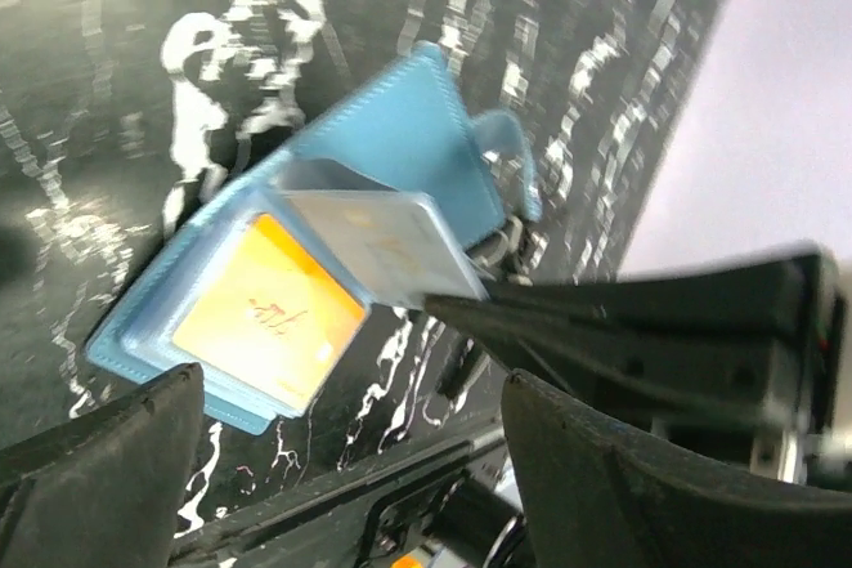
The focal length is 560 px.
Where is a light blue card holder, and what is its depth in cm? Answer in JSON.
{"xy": [398, 134], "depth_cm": 20.2}
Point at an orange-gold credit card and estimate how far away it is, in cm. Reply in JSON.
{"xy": [272, 321], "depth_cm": 21.5}
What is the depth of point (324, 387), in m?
0.293
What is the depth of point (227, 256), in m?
0.188
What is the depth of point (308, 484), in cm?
32.0
